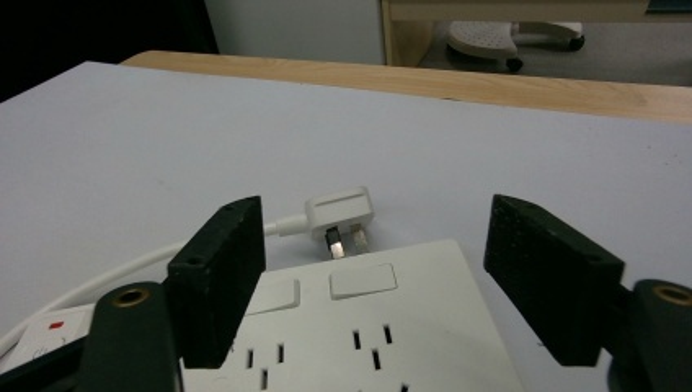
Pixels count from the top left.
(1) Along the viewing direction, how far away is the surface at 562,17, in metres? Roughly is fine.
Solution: The camera is 1.15 metres from the surface at 562,17.
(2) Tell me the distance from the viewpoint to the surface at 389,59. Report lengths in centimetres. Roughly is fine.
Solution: 141 centimetres from the camera.
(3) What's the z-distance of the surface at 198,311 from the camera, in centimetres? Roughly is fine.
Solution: The depth is 7 centimetres.
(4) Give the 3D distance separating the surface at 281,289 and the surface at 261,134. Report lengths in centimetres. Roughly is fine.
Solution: 19 centimetres or so.
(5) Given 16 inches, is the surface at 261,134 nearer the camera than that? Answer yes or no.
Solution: Yes.
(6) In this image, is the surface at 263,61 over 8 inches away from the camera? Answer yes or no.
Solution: Yes.
